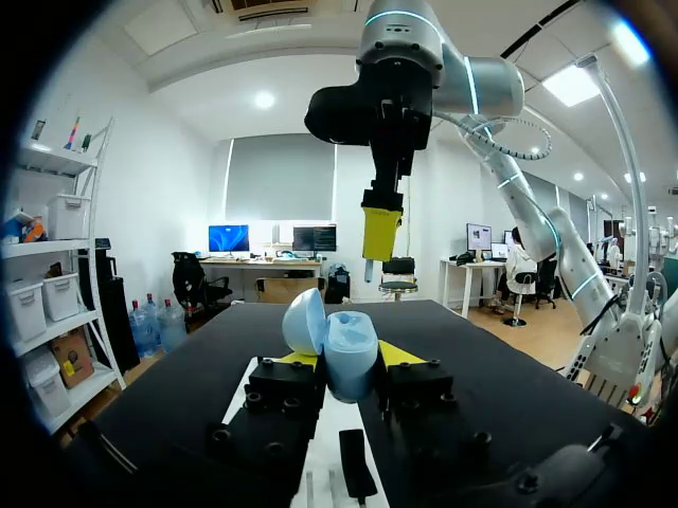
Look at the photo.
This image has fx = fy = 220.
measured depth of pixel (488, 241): 2.65 m
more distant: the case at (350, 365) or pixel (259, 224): Pixel (259, 224)
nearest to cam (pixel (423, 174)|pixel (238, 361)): Pixel (238, 361)
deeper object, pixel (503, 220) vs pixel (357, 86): Pixel (503, 220)
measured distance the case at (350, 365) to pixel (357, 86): 0.20 m
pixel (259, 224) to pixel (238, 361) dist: 2.85 m
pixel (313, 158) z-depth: 2.87 m
